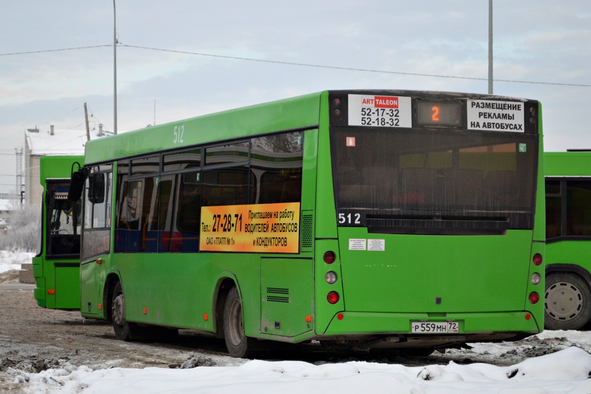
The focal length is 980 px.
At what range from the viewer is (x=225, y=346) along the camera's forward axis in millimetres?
13992

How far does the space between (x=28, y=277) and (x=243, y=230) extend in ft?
98.0

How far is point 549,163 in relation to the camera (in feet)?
52.9

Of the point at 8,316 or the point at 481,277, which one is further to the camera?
the point at 8,316

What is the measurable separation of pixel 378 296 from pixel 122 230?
599 cm

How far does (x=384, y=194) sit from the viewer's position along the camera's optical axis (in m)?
9.94

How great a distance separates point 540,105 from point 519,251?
1646 millimetres

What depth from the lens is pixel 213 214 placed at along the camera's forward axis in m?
12.1

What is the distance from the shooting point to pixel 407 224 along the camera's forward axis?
10070 mm

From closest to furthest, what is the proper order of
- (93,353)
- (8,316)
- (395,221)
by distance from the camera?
(395,221)
(93,353)
(8,316)

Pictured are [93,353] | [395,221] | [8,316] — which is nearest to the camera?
[395,221]

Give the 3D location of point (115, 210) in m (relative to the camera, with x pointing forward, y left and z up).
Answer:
(15.20, 2.80, -0.21)

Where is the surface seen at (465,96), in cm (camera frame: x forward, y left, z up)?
(1046, -182, 108)

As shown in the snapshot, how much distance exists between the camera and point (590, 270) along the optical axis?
15.6 meters

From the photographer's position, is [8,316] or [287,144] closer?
[287,144]

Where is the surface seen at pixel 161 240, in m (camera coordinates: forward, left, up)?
(13.53, 1.86, -0.60)

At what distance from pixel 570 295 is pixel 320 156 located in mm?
7286

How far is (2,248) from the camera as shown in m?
69.9

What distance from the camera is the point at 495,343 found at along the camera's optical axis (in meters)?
14.0

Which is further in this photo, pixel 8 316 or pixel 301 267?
pixel 8 316

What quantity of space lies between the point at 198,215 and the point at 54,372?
12.4ft

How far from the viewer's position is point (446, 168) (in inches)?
401

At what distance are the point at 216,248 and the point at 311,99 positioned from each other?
2759 mm
